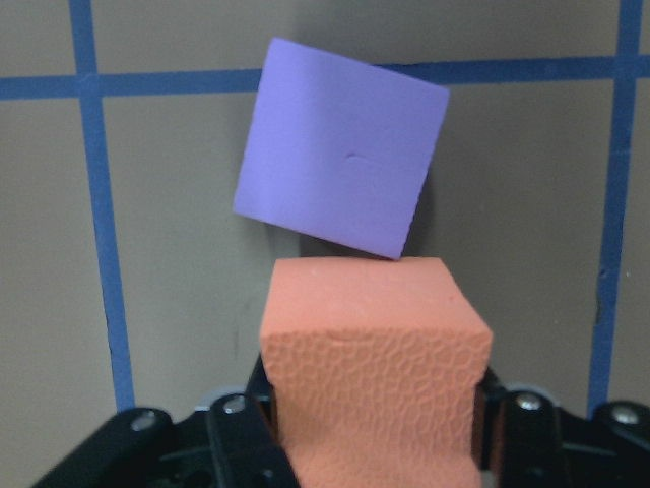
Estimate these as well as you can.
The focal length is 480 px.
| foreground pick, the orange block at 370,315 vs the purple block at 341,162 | The orange block |
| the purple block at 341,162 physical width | 6cm |
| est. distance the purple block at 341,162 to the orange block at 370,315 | 5cm |
